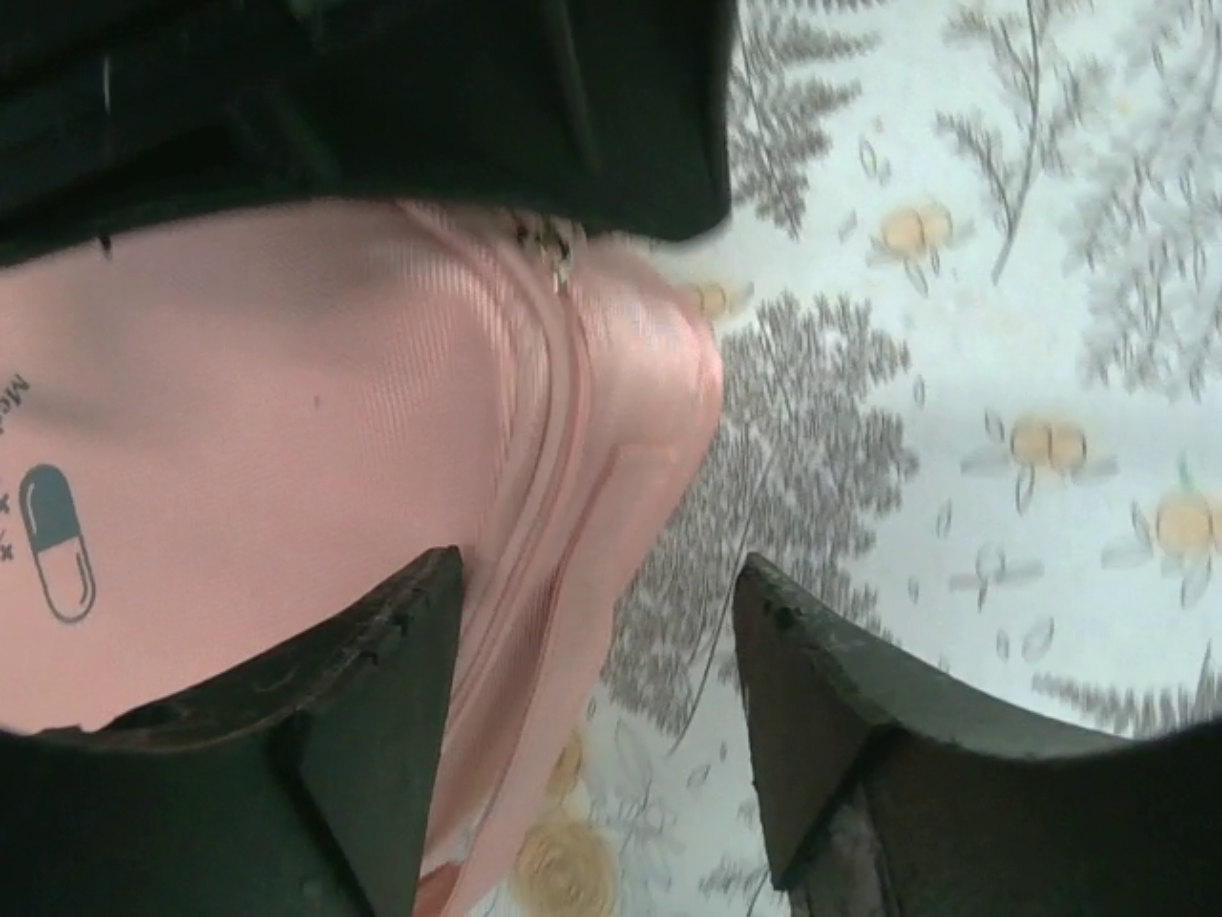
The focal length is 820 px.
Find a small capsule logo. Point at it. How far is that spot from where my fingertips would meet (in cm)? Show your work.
Where the fingertips would meet: pixel (593, 570), depth: about 14.9 cm
Small capsule logo: pixel (46, 505), depth: about 19.3 cm
Ahead = object depth - fingertip depth = 19.3 - 14.9 = 4.4 cm
Right of the fingertips: about -13.0 cm
Down from the fingertips: about -1.0 cm
Straight-line distance = sqrt(ahead^2 + right^2 + down^2) = sqrt(4.4^2 + (-13.0)^2 + (-1.0)^2) = 13.8 cm
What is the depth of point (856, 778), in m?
0.07
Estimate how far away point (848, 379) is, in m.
0.22
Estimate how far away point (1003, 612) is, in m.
0.20
